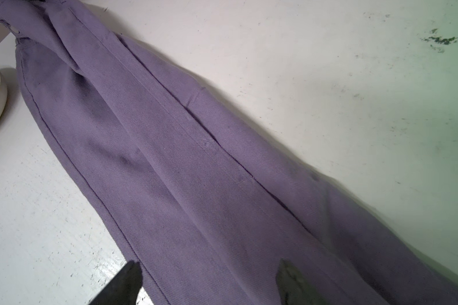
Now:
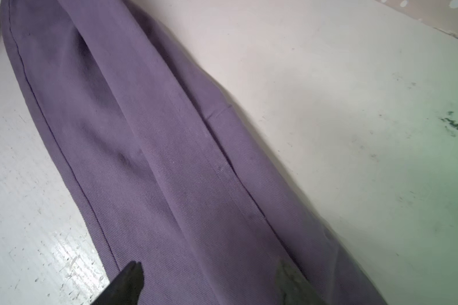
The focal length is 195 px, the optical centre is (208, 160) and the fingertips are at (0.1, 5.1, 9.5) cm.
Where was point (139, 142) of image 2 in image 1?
[135, 141]
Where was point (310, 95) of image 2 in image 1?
[283, 58]
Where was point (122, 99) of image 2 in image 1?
[116, 107]
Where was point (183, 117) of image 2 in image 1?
[168, 109]
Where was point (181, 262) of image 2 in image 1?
[185, 235]
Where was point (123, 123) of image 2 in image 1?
[119, 130]
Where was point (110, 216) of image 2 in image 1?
[121, 210]
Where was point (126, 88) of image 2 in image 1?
[117, 97]
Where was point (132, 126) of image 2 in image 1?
[127, 127]
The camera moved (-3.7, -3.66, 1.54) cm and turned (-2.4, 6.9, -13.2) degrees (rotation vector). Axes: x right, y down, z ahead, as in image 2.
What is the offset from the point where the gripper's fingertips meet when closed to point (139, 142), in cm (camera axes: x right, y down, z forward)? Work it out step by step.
Match in image 1: (135, 141)
Lens distortion: small
With the camera's turn undone = (135, 141) rotated by (2.4, -6.9, 13.2) degrees = (114, 112)
Disparity in y = 112 - 142 = -30 px
Pixels from centre = 112 - 160 = -48 px
Depth = (focal length × move down - pixels from centre × move ahead) / disparity = (195 × (-3.66) - (-48) × 1.54) / (-30) = (-713.7 - (-73.92)) / (-30) = -639.78 / (-30) = 21.3 cm
Right of the camera ≈ -7.5 cm
Down from the camera ≈ -1.8 cm
From the fingertips = (right, down, depth) - fingertips = (-7.5, -1.8, 21.3) - (0.1, 5.1, 9.5) = (-7.6, -6.9, 11.8) cm
Would the fingertips close on that exact spot? no
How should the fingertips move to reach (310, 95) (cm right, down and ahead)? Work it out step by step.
Match in image 1: (283, 58)
Lens distortion: small, but non-square pixels can throw off triangulation
Depth by eye ≈ 25.5 cm
Right of the camera ≈ 13.5 cm
Down from the camera ≈ -7.9 cm
From the fingertips = (right, down, depth) - fingertips = (13.5, -7.9, 25.5) - (0.1, 5.1, 9.5) = (13.4, -13.0, 16.0) cm
Would the fingertips close on that exact spot? no
